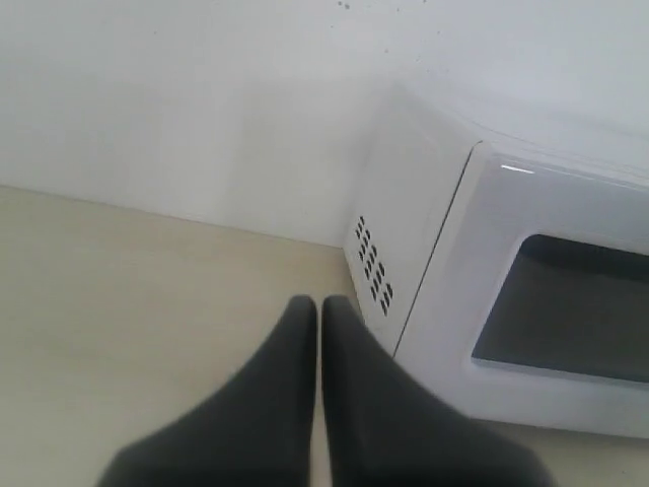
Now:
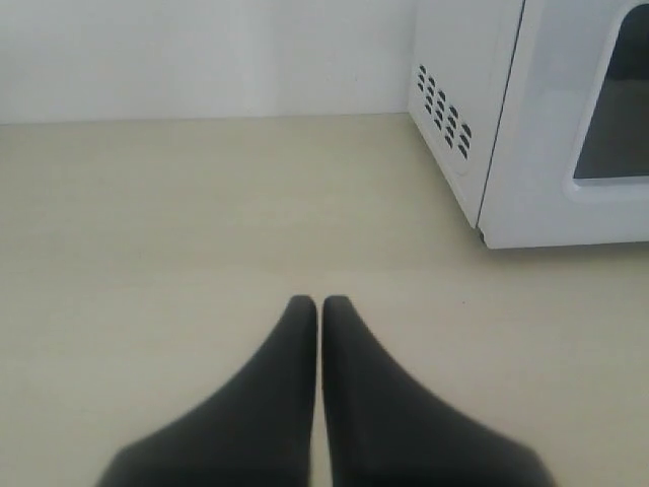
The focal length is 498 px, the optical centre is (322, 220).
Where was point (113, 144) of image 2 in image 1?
[52, 222]
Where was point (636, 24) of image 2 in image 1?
[532, 247]
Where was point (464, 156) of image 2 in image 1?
[384, 312]
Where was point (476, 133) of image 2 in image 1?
[396, 296]
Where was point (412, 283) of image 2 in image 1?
hidden
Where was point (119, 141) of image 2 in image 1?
[59, 220]
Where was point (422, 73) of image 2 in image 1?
[361, 223]
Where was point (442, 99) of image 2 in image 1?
[374, 253]
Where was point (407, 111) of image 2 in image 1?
[342, 247]
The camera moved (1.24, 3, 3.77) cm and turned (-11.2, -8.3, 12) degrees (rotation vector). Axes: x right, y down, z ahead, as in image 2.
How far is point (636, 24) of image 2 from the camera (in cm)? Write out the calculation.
Match in image 1: (532, 247)
Lens distortion: small
With the camera's turn undone = (532, 247) rotated by (11.2, 8.3, -12) degrees = (618, 91)
Disparity in y = 91 − 24 = 67 px
Pixels from centre = 91 − 220 = -129 px
Depth = (focal length × move down − pixels from centre × move ahead) / disparity = (498 × 3 − (-129) × 3.77) / 67 = (1494 − (-486.33)) / 67 = 1980.33 / 67 = 29.6 cm
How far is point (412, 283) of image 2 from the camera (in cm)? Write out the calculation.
Match in image 1: hidden, so can't triangulate
Estimated depth ≈ 39.7 cm
